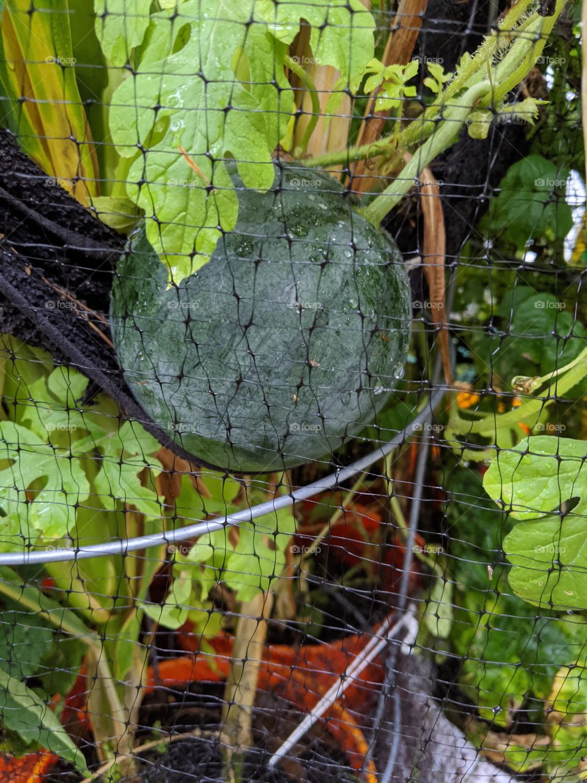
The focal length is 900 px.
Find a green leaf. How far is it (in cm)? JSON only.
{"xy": [530, 204], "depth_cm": 68.3}
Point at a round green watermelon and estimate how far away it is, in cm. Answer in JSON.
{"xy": [268, 330], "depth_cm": 51.2}
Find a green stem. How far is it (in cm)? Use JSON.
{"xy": [425, 154], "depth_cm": 53.5}
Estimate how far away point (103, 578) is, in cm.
71.2
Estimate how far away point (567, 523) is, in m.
0.528
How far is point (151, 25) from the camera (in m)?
0.492
